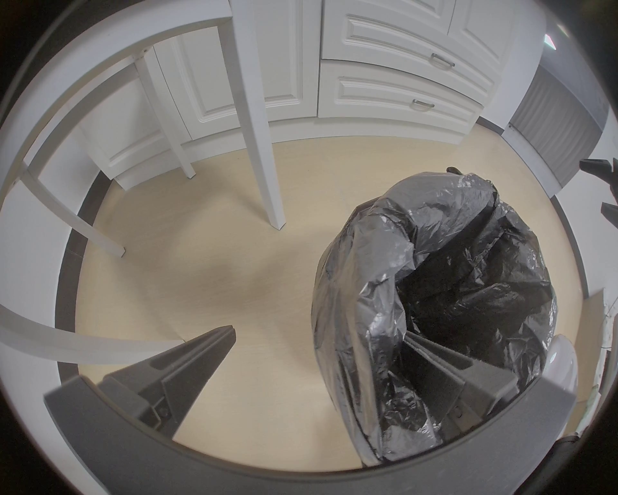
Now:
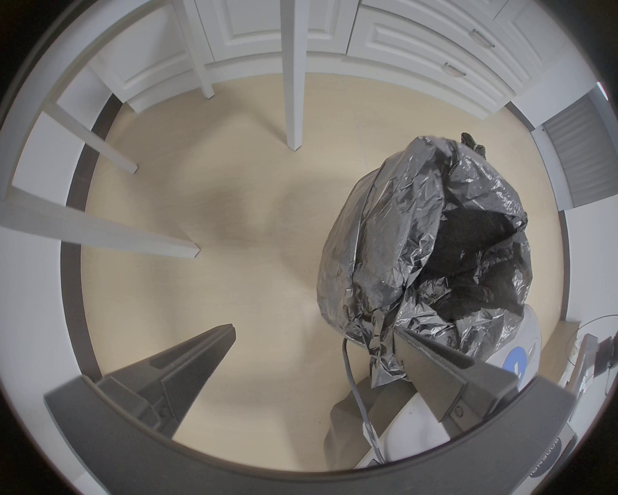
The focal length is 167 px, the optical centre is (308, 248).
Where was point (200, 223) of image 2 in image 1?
[188, 317]
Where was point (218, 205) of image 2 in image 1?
[205, 296]
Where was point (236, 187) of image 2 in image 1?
[222, 275]
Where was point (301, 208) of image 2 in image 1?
[294, 293]
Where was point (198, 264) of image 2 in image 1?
hidden
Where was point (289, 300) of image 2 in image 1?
[295, 397]
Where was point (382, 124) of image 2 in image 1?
[366, 180]
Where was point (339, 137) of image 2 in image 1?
[324, 205]
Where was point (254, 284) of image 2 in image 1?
[252, 382]
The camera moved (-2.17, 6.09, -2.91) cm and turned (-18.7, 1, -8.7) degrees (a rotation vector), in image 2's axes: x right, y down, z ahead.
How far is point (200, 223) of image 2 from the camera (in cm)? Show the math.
Same point in image 1: (188, 317)
Lens distortion: too large to triangulate
Depth by eye ≈ 33.2 cm
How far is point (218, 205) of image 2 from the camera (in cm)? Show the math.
Same point in image 1: (205, 296)
Lens distortion: too large to triangulate
Depth by eye ≈ 33.9 cm
